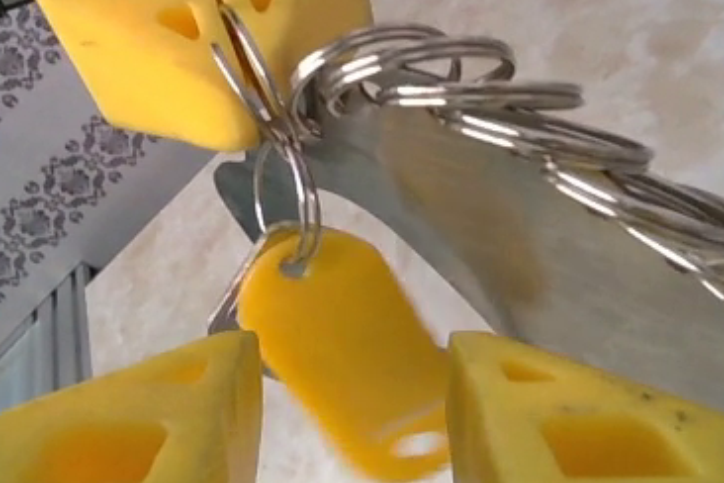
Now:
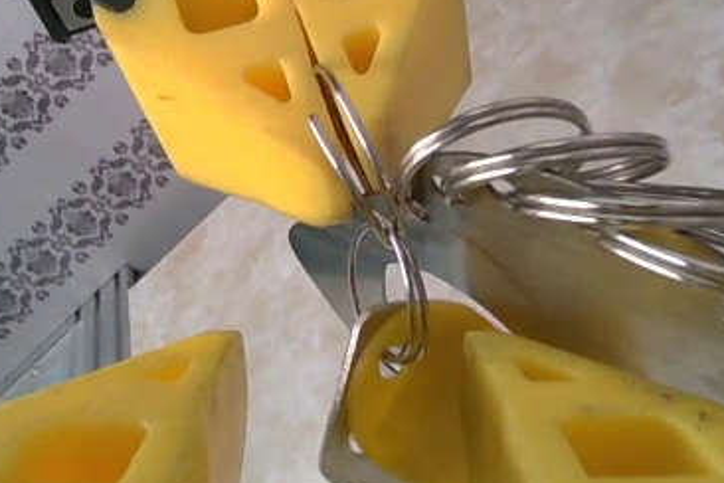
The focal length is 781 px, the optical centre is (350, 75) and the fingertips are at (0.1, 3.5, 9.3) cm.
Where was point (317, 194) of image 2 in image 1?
[227, 121]
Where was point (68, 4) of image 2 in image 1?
out of view
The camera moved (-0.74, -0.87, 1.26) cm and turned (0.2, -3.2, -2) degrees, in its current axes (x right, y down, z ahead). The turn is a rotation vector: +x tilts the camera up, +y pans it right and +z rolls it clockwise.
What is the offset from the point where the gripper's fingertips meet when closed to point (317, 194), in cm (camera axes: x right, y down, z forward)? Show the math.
In image 1: (227, 121)
Lens distortion: small
With the camera's turn undone = (227, 121) rotated by (-0.2, 3.2, 2) degrees = (270, 120)
Parallax in y = 120 - 194 = -74 px
Pixels from centre = 120 - 75 = 45 px
Depth = (focal length × move down - pixels from centre × move ahead) / parallax = (781 × (-0.87) - 45 × 1.26) / (-74) = (-679.47 - 56.7) / (-74) = -736.17 / (-74) = 9.9 cm
Right of the camera = (x - centre x) × depth / focal length = (317 - 350) × 9.9 / 781 = -0.4 cm
Down from the camera = (y - centre y) × depth / focal length = (194 - 75) × 9.9 / 781 = 1.5 cm
From the fingertips = (right, down, depth) - fingertips = (-0.4, 1.5, 9.9) - (0.1, 3.5, 9.3) = (-0.5, -2.0, 0.6) cm
Would the fingertips close on that exact spot? maybe
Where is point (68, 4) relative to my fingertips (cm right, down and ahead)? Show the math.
In image 1: out of view, so can't triangulate
Estimated depth ≈ 16.7 cm
Right of the camera = (x - centre x) × depth / focal length = (68 - 350) × 16.7 / 781 = -6.0 cm
Down from the camera = (y - centre y) × depth / focal length = (4 - 75) × 16.7 / 781 = -1.5 cm
From the fingertips = (right, down, depth) - fingertips = (-6.0, -1.5, 16.7) - (0.1, 3.5, 9.3) = (-6.1, -5.0, 7.4) cm
Would the fingertips close on that exact spot? no
